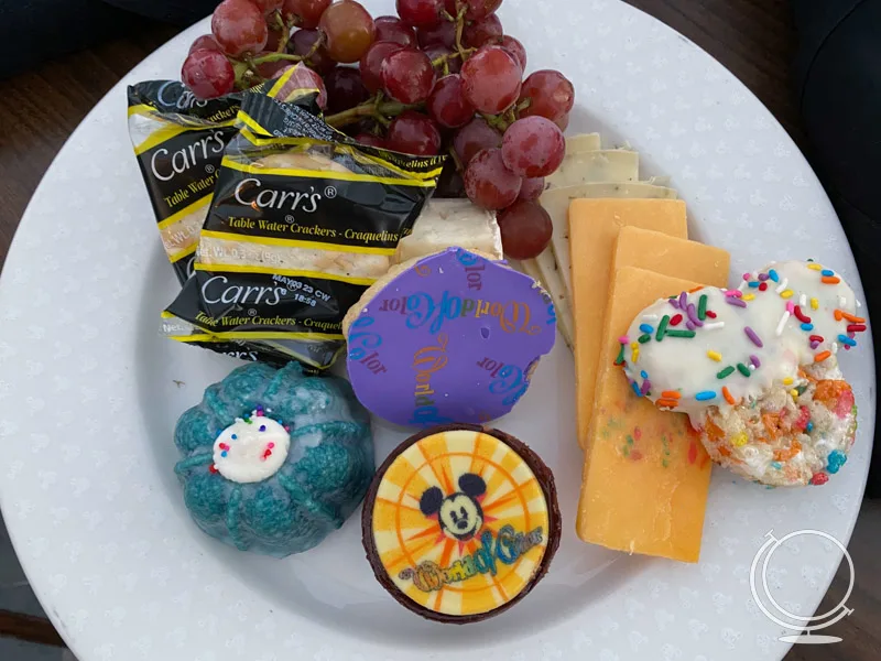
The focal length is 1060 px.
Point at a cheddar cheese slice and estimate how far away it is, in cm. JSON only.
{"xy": [640, 450], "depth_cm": 33.2}
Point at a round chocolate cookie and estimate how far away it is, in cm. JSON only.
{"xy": [460, 523], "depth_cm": 31.1}
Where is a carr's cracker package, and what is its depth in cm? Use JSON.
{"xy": [297, 228], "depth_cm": 31.9}
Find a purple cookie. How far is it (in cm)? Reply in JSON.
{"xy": [448, 340], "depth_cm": 32.2}
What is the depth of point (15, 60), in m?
0.409
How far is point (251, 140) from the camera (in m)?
0.308
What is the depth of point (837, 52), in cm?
36.7
